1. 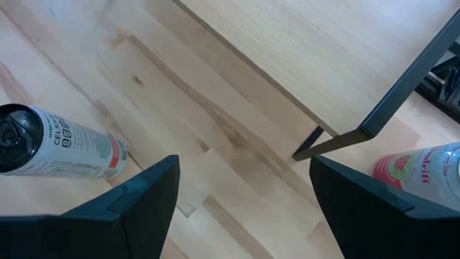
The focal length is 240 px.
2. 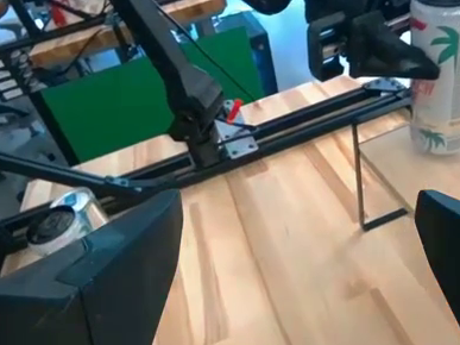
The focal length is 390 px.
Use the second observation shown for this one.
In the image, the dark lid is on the left.
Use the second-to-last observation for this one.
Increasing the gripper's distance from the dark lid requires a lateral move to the right.
